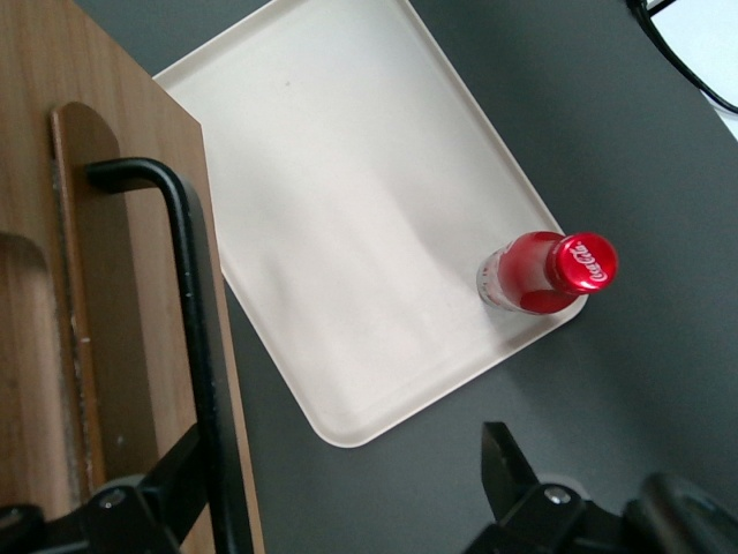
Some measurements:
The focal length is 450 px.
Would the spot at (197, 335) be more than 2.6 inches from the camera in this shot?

Yes.

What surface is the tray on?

The tray is on a plain dark grey surface.

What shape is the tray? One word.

Rectangular

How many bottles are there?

One bottle

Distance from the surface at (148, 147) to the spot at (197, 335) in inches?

4.3 inches.

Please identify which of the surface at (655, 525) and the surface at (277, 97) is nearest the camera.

The surface at (655, 525).

